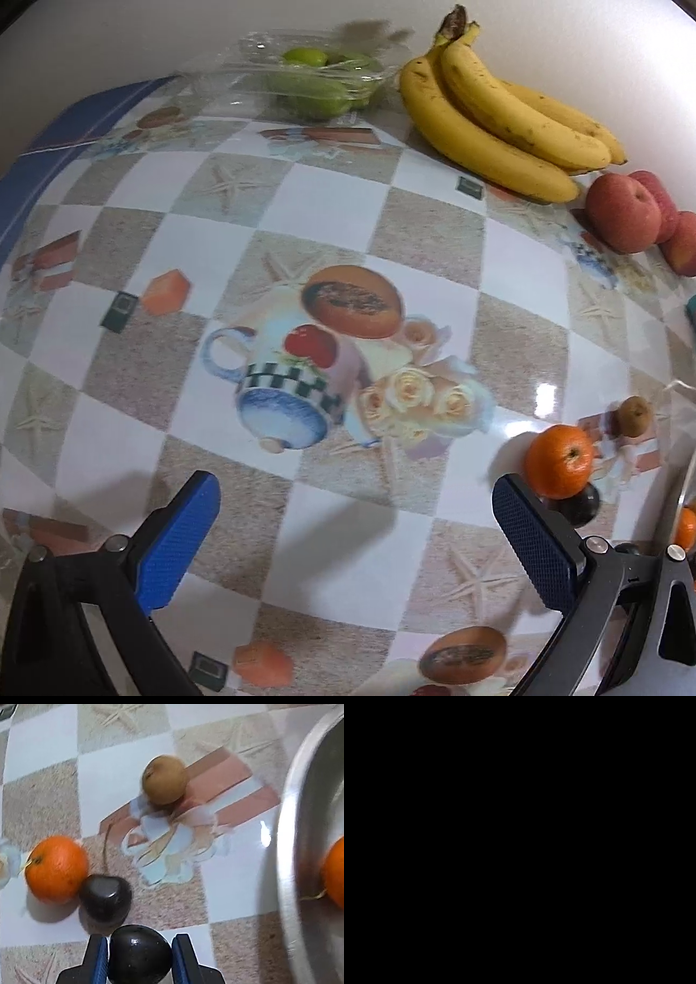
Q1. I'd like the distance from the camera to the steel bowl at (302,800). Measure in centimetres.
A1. around 13.0 cm

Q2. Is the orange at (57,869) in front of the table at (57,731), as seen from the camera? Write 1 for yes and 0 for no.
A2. 1

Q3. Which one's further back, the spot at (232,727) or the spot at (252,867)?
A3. the spot at (232,727)

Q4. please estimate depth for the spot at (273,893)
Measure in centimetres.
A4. around 14.7 cm

